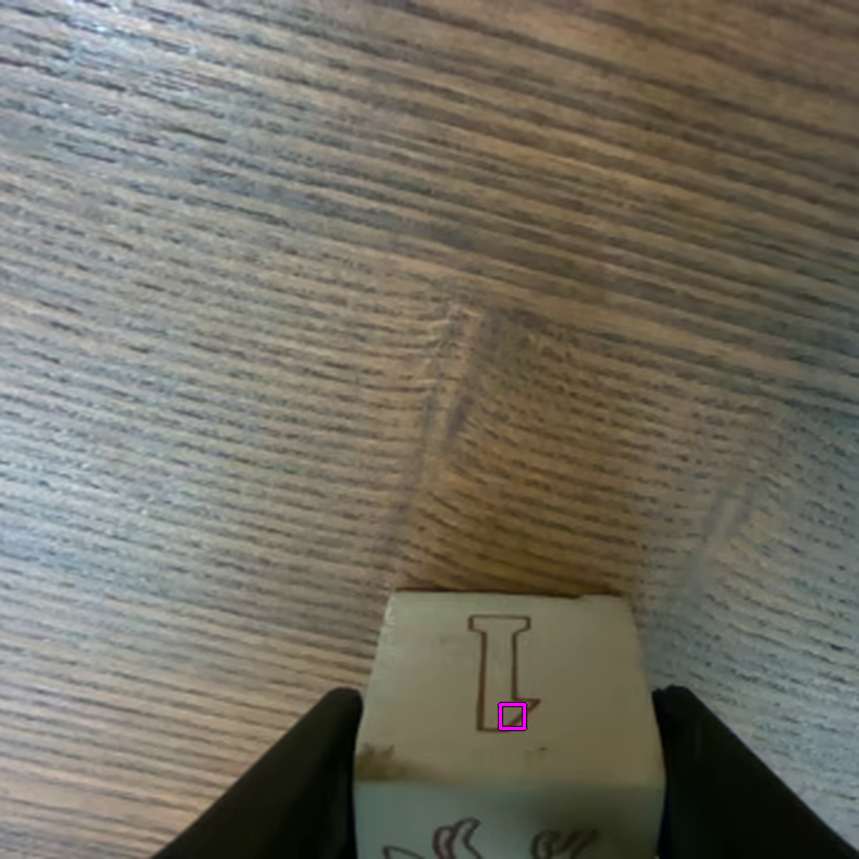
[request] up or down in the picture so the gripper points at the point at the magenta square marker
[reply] Up
